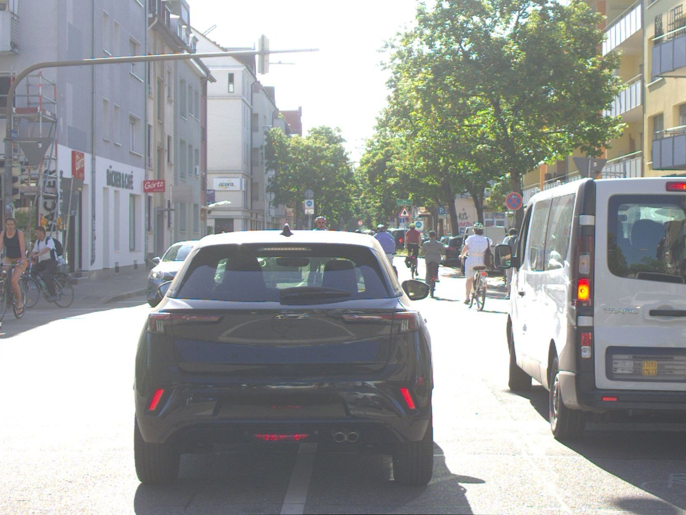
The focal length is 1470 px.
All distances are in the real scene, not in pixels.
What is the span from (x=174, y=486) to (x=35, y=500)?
845 millimetres

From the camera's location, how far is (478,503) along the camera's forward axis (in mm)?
8513

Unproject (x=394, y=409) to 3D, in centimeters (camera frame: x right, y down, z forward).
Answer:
(29, 84, 821)

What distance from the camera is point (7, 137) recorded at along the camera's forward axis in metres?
39.0

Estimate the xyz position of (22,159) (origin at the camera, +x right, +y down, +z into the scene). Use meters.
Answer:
(-7.24, -2.19, 33.32)

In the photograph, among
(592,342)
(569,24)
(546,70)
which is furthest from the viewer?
(569,24)

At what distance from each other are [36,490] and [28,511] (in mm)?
707

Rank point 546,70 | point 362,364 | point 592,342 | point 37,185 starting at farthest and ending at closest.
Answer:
point 546,70 > point 37,185 > point 592,342 > point 362,364

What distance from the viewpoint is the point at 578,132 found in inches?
2114

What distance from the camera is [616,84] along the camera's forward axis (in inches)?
1968

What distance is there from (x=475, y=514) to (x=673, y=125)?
4495cm

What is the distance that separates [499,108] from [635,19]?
15.0 metres

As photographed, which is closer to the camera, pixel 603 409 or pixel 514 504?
pixel 514 504

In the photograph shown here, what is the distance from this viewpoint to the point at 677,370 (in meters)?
10.1

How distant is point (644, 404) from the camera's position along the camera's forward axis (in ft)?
32.6

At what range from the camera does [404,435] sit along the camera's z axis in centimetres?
819

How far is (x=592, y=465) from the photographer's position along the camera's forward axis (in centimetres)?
1009

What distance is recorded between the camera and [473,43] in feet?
158

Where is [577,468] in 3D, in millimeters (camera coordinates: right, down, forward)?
(1566, 1395, 9786)

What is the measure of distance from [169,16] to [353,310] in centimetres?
4993

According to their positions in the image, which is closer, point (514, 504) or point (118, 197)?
point (514, 504)

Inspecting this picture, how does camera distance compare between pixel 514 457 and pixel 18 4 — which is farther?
pixel 18 4

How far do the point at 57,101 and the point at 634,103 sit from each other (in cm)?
2560
